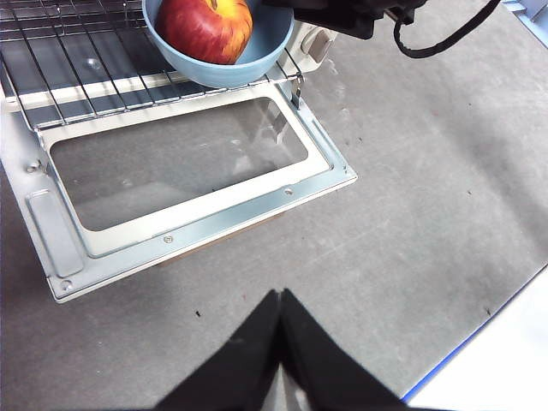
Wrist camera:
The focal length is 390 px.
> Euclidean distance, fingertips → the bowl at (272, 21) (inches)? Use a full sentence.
The gap between the jaw tips and the bowl at (272, 21) is about 11.4 in.
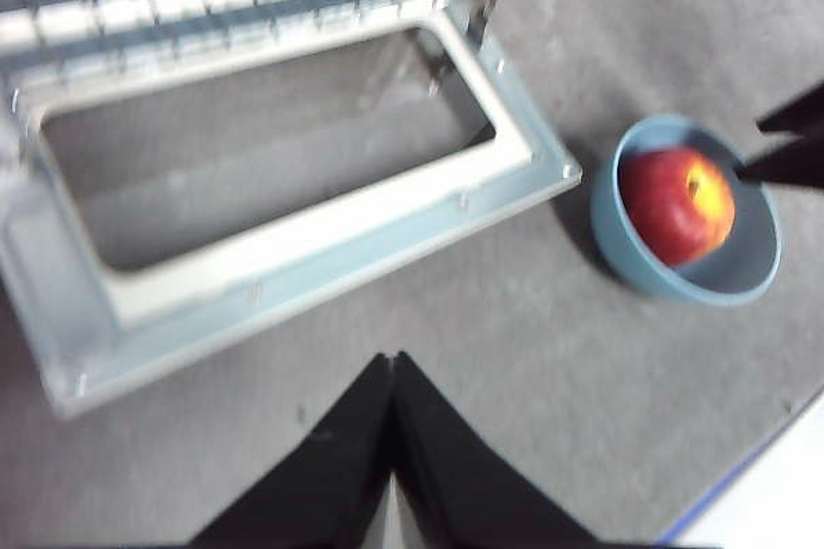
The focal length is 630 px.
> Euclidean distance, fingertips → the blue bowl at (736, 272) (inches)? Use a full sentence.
The gap between the jaw tips and the blue bowl at (736, 272) is about 13.7 in.
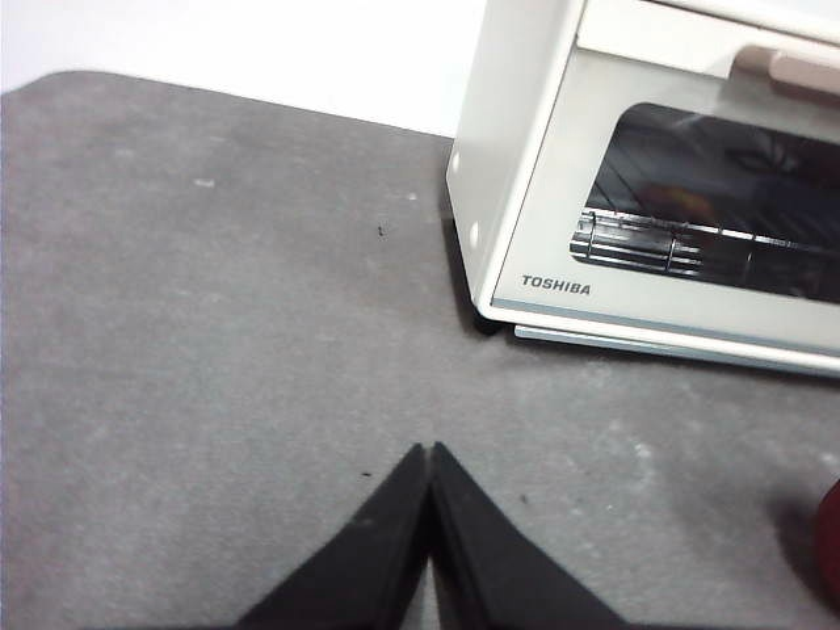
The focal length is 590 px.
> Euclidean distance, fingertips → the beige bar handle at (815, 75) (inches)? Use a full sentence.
The gap between the jaw tips and the beige bar handle at (815, 75) is about 9.7 in.
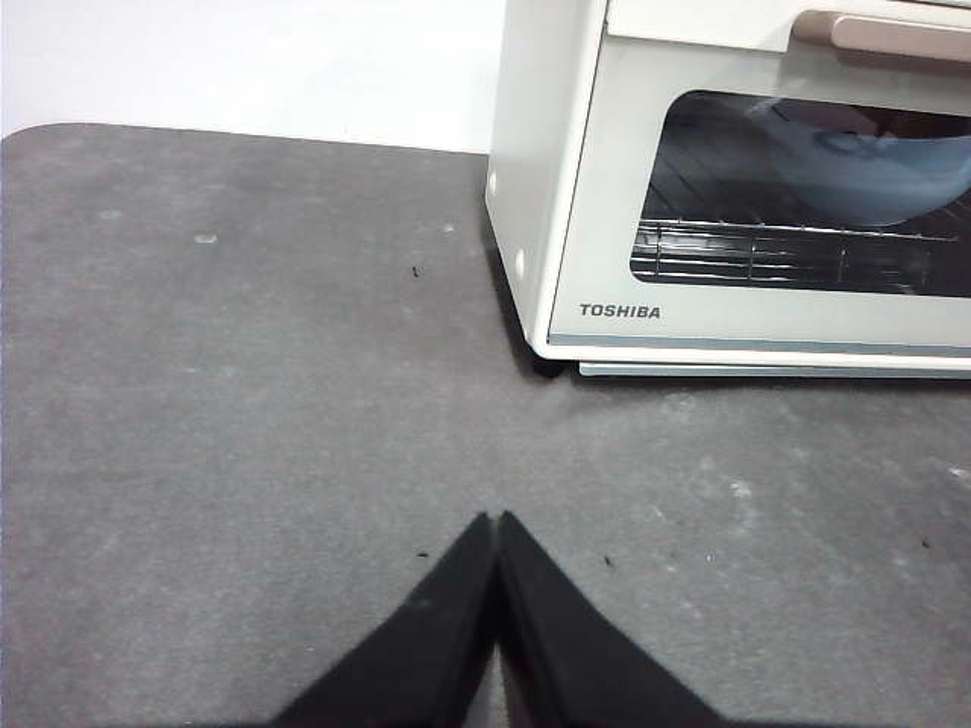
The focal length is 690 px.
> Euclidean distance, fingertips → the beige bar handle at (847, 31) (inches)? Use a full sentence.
The gap between the jaw tips and the beige bar handle at (847, 31) is about 9.1 in.
